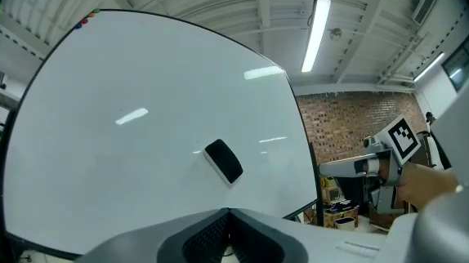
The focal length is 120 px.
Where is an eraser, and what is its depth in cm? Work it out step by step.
Pixel: (224, 161)
Edge pixels: (210, 144), (238, 179)
Size in pixels = √((238 - 210)² + (179 - 144)²) = 45 px
Actual size ≈ 11.5 cm
Distance = focal length × actual size / size in pixels = 120 × 11.5 / 45 = 30.7 cm
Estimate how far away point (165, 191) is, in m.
0.243
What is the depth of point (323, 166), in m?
0.190
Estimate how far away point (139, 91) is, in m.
0.262
